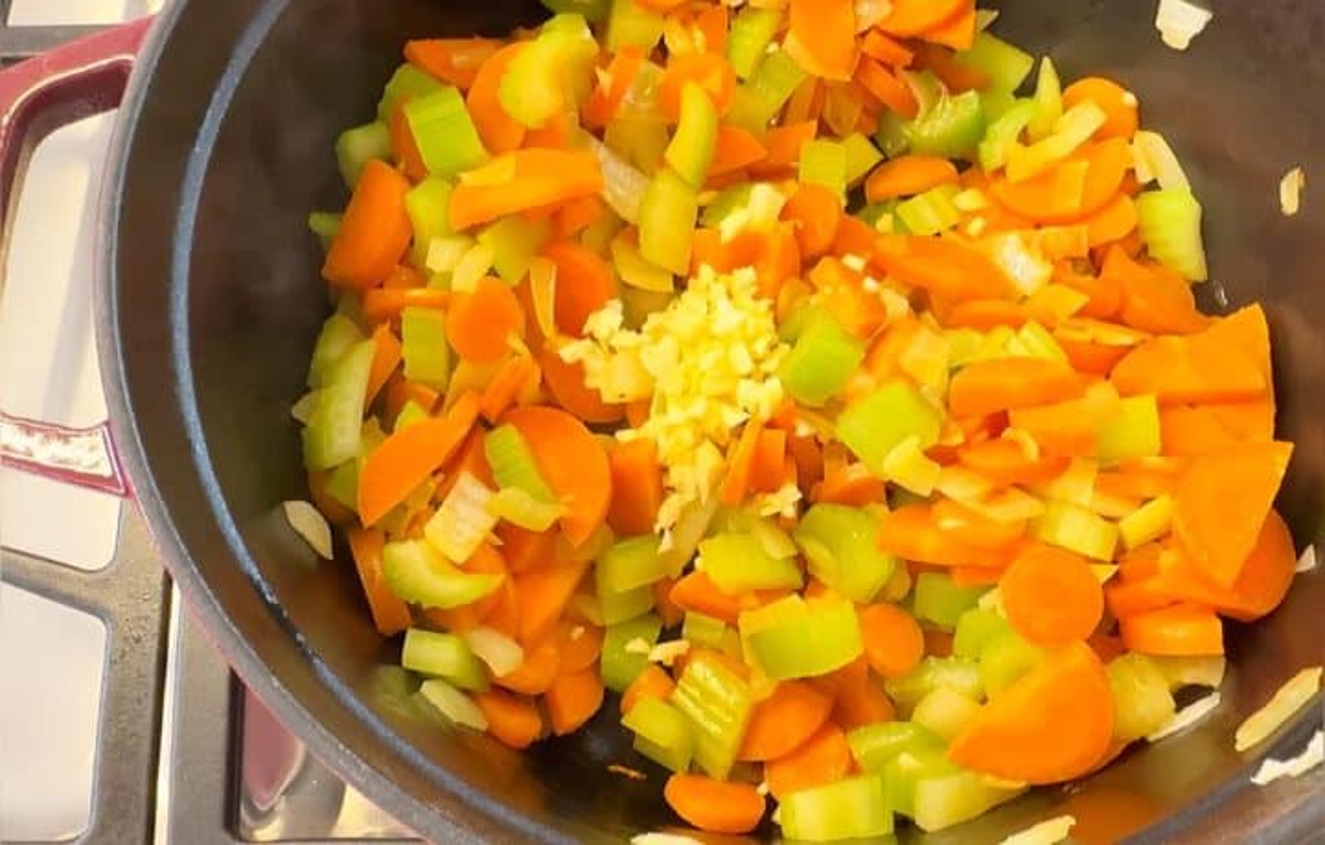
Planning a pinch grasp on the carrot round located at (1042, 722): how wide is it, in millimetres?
19 mm

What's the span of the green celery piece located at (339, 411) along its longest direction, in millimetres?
25 mm

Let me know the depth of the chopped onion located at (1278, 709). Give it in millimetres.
365 mm

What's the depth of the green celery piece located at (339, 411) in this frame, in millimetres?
405 mm

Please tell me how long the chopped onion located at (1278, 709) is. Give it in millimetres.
19 mm

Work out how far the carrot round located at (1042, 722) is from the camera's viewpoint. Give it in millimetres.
377 mm

